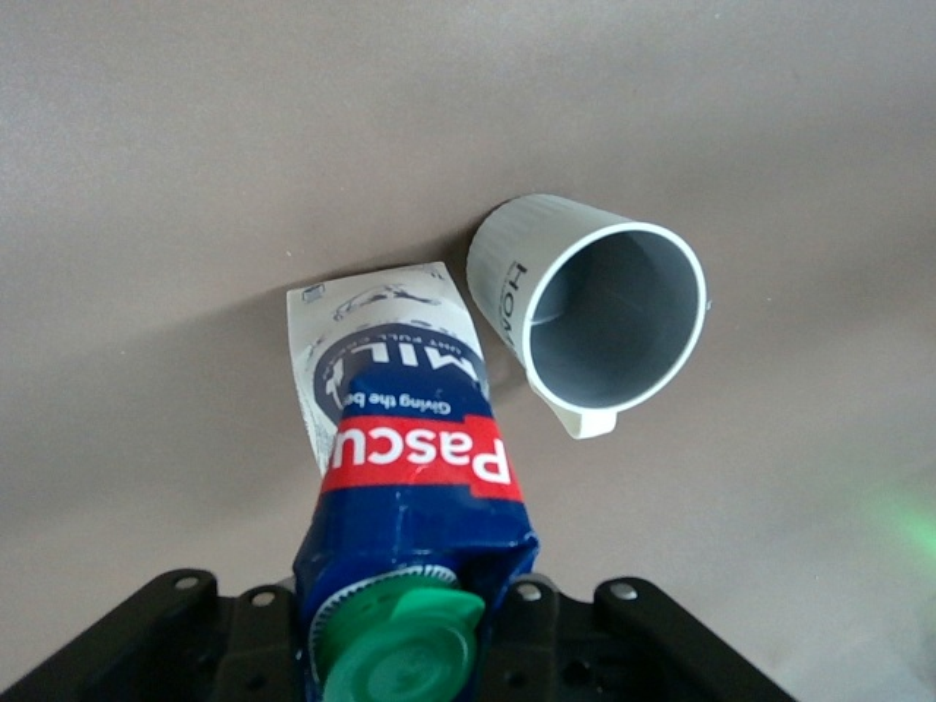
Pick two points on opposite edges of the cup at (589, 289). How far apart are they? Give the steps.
Actual size ≈ 7.5 cm
Edges: (514, 352), (665, 228)
Size in pixels = √((665 - 514)² + (352 - 228)²) = 195 px
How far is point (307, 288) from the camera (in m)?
0.270
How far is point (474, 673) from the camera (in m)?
0.087
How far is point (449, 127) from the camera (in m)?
0.271
